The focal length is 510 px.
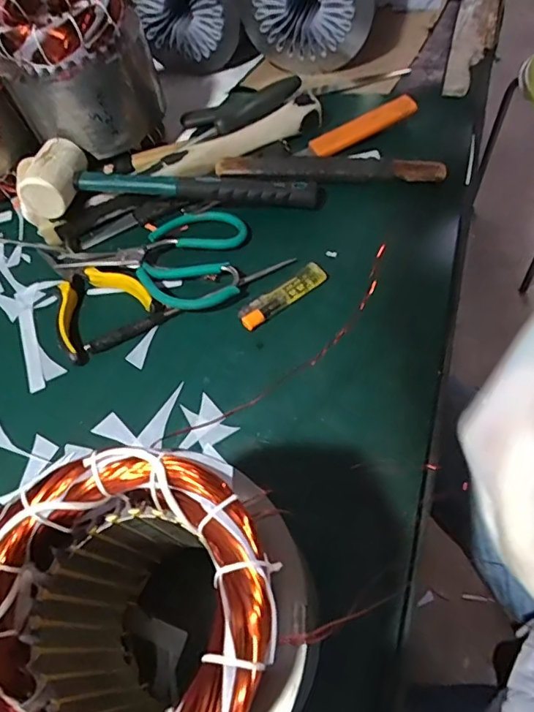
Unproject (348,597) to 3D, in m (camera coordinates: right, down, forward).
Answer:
(0.054, 0.161, 0.337)

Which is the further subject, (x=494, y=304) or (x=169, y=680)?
(x=494, y=304)

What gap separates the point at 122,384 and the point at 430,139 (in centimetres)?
40.7

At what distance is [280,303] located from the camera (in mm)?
455

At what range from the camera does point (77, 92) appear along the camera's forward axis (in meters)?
0.50

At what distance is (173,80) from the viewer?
71.4 cm

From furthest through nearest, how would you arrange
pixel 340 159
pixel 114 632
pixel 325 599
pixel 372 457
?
pixel 340 159 → pixel 372 457 → pixel 325 599 → pixel 114 632

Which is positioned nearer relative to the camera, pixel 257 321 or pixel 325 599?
pixel 325 599

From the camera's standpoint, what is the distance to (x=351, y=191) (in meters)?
0.51

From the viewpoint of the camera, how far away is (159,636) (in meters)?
0.33

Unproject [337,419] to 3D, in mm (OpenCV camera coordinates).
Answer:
(55, 50, 394)

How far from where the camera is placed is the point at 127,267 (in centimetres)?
49.7

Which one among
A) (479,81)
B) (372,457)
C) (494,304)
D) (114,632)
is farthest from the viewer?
(494,304)

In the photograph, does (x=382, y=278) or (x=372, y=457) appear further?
(x=382, y=278)

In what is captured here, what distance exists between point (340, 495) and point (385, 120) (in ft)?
1.29

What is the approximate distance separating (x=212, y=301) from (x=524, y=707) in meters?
0.37

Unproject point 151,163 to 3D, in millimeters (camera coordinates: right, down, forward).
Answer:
(-126, -210, 552)

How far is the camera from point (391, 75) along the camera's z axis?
64.6 cm

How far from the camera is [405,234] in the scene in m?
0.48

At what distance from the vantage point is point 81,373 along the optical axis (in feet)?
1.51

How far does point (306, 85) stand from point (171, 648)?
64.0cm

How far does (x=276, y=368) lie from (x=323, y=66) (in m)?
0.45

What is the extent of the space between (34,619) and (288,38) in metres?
0.67
